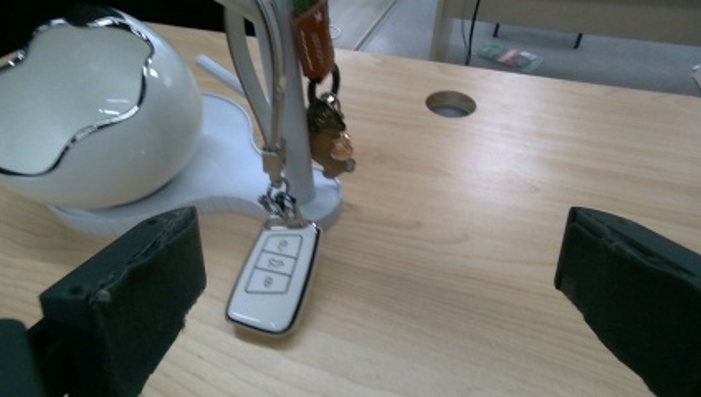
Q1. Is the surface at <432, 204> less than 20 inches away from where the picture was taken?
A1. Yes.

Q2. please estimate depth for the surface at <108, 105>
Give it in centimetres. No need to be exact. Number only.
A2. 27

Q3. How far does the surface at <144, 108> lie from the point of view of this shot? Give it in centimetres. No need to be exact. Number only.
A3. 20

